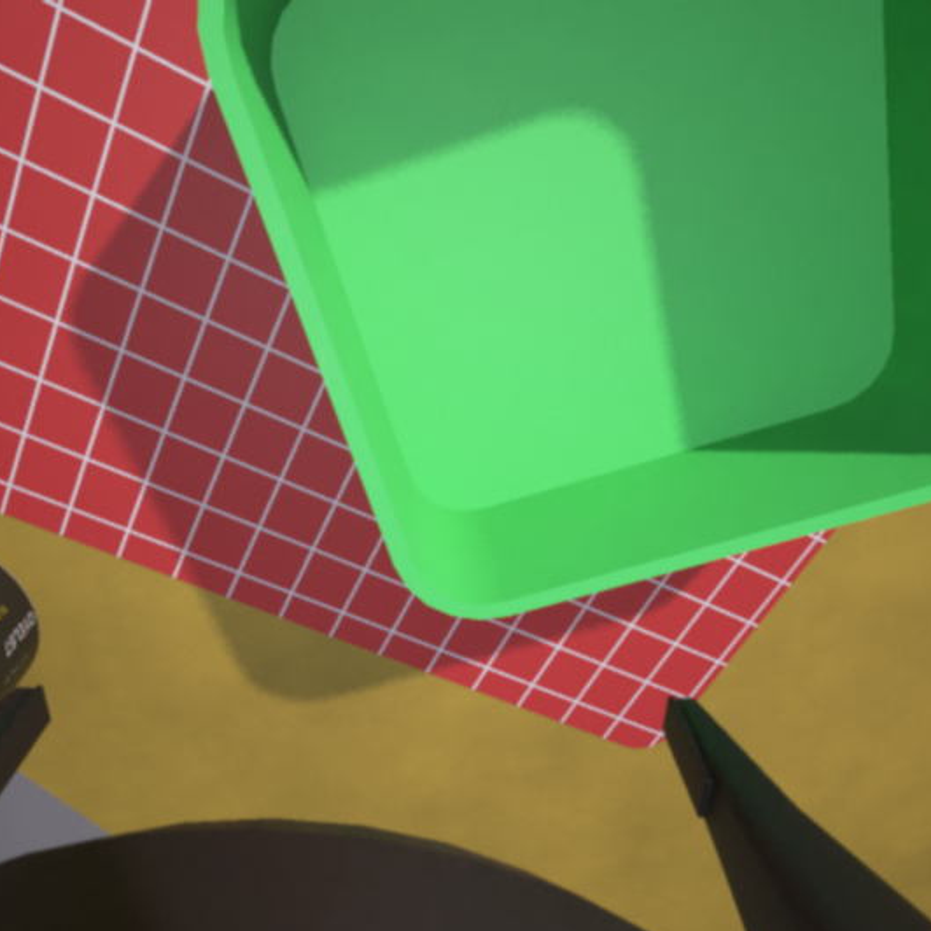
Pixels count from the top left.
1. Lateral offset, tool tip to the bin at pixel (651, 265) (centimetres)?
right 8.0 centimetres
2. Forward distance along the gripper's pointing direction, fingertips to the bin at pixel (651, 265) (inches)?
5.6 inches
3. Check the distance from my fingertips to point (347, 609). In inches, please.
6.5 inches
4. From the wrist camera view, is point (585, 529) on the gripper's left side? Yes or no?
no
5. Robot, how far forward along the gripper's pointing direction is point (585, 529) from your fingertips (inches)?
4.3 inches
